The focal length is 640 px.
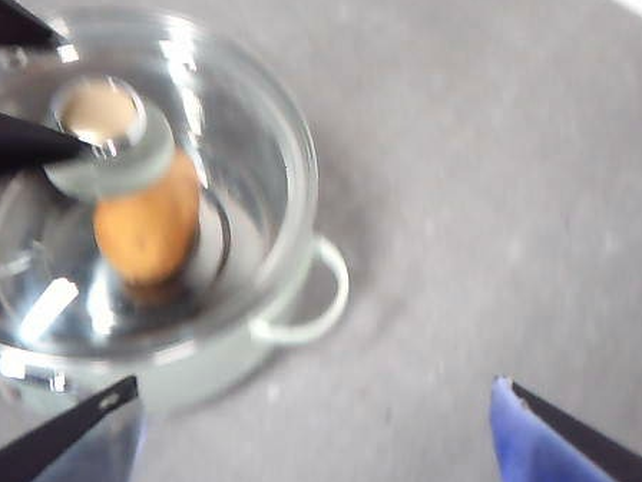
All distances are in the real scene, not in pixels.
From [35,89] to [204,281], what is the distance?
16.2 cm

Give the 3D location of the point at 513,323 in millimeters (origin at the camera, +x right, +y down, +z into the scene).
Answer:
(154, 66, 516)

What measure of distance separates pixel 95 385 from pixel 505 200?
0.373 meters

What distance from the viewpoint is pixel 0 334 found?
0.338m

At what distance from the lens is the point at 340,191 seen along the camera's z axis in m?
0.550

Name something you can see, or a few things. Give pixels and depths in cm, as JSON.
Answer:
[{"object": "orange-brown potato", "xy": [145, 230], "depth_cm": 40.5}, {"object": "pot", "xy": [230, 353], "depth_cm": 38.1}, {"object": "lid", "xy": [235, 126], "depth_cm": 43.5}]

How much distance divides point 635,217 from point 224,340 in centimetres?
40.2

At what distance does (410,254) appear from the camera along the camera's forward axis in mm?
532

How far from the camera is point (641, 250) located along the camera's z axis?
55.8 cm

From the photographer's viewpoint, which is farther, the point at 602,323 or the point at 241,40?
the point at 241,40

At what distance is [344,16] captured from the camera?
635 millimetres

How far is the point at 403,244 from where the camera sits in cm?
53.6

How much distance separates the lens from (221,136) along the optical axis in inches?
17.64

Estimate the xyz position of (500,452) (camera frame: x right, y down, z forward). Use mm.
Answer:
(34, 41, 123)

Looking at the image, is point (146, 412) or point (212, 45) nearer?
point (212, 45)

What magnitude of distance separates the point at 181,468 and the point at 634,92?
0.535 meters

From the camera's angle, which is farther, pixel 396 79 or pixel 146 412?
pixel 396 79

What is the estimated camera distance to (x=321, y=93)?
0.591 metres
